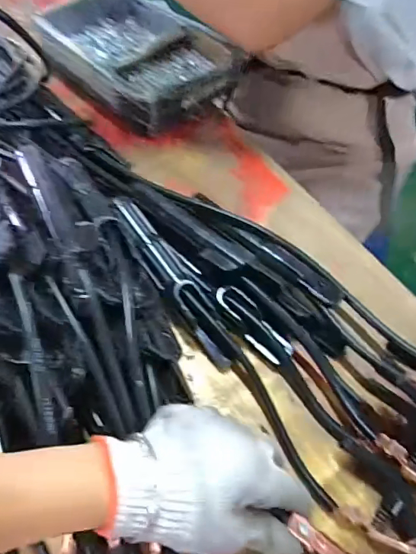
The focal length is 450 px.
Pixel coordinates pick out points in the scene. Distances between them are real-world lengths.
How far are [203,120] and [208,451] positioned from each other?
1.523ft

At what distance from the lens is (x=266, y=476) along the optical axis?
0.896 feet

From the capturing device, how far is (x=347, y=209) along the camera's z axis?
0.717m

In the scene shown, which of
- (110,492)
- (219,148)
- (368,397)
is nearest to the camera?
(110,492)

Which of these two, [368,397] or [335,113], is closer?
[368,397]

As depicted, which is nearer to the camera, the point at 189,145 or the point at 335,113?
the point at 189,145

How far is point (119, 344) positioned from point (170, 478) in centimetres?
10.7

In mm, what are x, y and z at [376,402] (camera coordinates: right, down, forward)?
(143, 107, 376)

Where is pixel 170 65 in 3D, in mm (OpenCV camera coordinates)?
(-53, -295, 640)

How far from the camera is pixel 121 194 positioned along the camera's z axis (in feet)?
1.488

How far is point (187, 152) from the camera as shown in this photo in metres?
0.566

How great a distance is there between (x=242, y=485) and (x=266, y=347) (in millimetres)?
159

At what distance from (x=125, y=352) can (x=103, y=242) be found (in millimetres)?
97

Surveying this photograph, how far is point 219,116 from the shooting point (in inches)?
24.23

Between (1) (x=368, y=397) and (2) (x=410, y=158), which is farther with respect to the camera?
(2) (x=410, y=158)

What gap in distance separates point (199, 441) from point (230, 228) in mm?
242

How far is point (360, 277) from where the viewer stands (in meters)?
0.481

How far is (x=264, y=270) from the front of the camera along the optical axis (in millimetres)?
407

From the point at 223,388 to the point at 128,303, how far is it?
0.409 feet

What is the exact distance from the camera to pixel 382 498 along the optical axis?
0.345m

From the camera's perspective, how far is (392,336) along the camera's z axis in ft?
1.304

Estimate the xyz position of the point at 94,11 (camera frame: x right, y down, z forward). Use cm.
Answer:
(-16.7, -39.4, 68.3)

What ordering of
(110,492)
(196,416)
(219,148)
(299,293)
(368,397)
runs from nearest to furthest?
(110,492) → (196,416) → (368,397) → (299,293) → (219,148)
